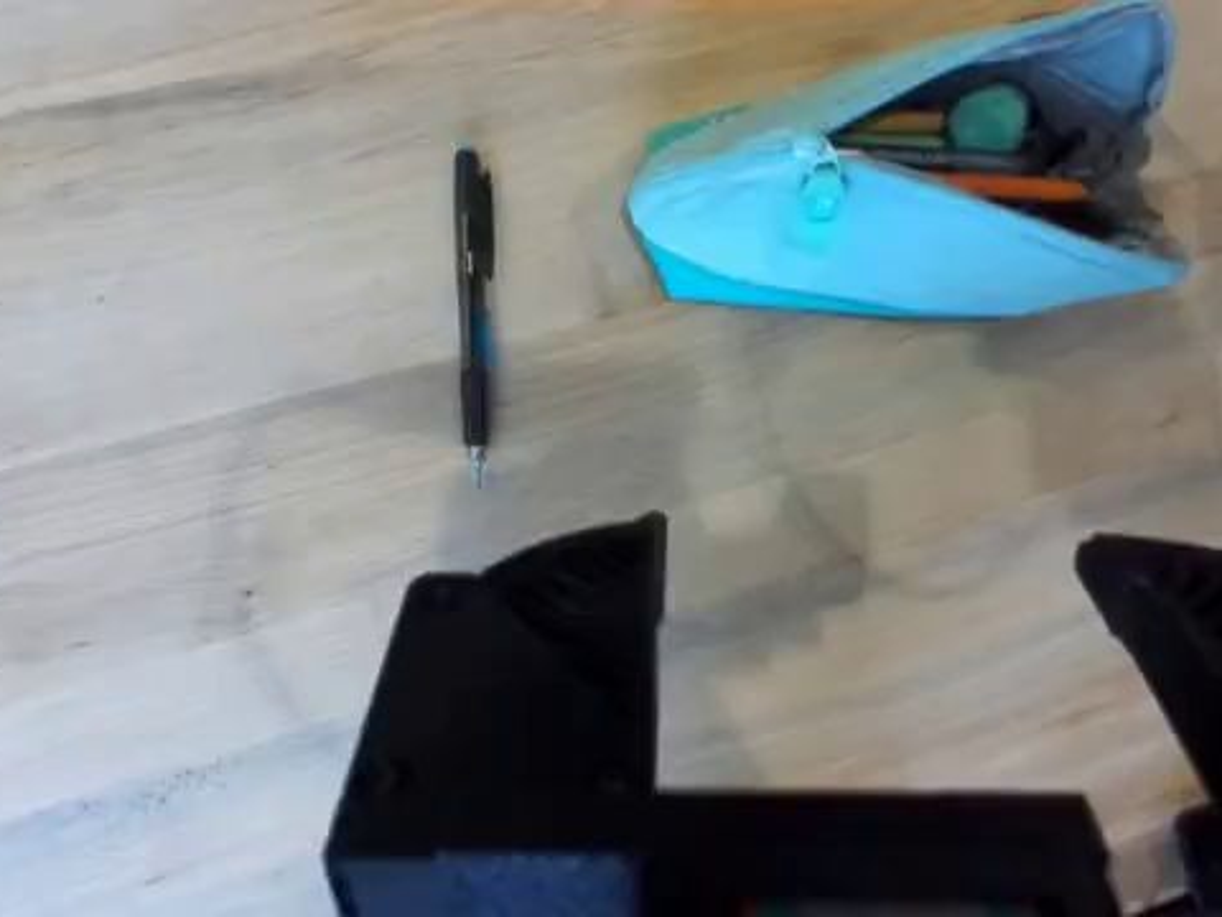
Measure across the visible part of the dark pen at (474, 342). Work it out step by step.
Actual size ≈ 14.2 cm
Edges: (474, 151), (474, 480)
Apparent size = 480 - 151 = 329 px
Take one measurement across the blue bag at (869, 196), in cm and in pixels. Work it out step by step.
Actual size ≈ 23.0 cm
Edges: (642, 241), (1146, 142)
Apparent size = sqrt((1146 - 642)^2 + (241 - 142)^2) = 514 px
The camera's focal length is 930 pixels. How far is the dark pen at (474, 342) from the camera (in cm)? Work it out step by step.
Distance = focal length * actual size / apparent size = 930 * 14.2 / 329 = 40.1 cm
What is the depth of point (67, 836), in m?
0.382
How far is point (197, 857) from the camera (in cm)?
39.1
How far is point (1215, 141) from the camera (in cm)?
47.6
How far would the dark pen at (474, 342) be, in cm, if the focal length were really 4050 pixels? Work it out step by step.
Distance = focal length * actual size / apparent size = 4050 * 14.2 / 329 = 174.8 cm
